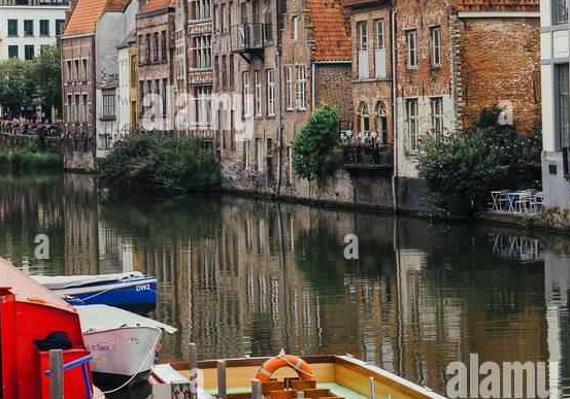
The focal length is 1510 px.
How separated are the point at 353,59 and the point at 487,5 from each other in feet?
31.0

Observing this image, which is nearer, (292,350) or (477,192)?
(292,350)

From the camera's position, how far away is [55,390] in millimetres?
16004

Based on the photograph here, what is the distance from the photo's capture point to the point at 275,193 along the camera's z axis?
62188mm

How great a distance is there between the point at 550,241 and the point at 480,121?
9.20m

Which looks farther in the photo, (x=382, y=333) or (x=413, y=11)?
(x=413, y=11)

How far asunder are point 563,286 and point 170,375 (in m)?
13.4

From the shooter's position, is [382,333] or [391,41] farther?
[391,41]

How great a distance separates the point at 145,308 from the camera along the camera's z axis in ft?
97.0

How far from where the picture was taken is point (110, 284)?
29.5m

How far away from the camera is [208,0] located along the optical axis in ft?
240

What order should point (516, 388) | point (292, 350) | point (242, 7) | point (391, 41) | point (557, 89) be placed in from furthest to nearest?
1. point (242, 7)
2. point (391, 41)
3. point (557, 89)
4. point (292, 350)
5. point (516, 388)

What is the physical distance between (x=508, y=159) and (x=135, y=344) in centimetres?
2612

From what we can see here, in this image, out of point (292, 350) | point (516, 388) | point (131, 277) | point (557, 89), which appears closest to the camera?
point (516, 388)

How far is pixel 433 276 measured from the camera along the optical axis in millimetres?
33451

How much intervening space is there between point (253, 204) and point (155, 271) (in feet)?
78.0

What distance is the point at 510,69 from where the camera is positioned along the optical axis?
50.1 m

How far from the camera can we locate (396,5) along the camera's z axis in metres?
53.8

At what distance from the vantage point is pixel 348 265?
120 ft

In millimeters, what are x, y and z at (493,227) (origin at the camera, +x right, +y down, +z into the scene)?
(6217, 827, 45719)

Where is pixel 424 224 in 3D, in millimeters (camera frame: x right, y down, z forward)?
(4357, 772, 47833)

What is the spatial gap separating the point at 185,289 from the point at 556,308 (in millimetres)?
8869

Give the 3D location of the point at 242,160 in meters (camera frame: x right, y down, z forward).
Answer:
(-1.88, -1.74, 67.11)
